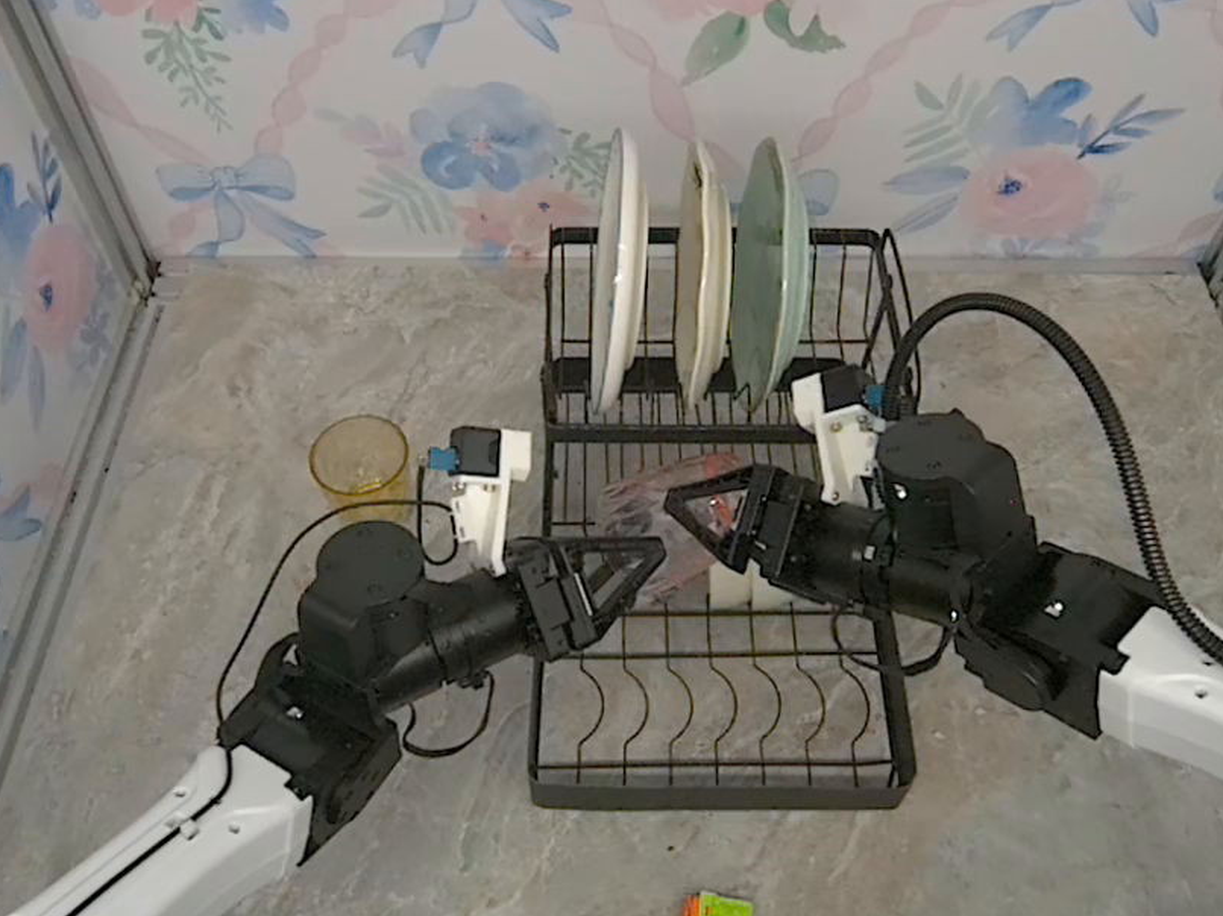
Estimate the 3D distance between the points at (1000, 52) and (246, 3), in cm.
70.0
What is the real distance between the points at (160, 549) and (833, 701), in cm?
60.0
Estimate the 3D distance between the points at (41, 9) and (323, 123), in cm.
26.1
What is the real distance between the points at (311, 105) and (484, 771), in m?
0.651
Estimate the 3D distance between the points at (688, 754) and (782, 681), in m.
0.099
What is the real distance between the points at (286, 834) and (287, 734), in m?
0.056
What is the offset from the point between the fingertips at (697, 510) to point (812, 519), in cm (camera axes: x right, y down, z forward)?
6.4, -0.4, -8.2
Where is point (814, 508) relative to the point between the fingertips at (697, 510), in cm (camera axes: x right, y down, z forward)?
6.5, -1.0, -8.1
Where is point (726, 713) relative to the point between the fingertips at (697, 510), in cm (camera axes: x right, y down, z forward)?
3.3, 17.8, 13.9
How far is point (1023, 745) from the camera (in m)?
0.898
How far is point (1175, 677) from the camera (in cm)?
53.1
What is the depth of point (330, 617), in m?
0.582
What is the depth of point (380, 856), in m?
0.845
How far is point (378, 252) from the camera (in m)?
1.253
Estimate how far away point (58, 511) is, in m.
1.089
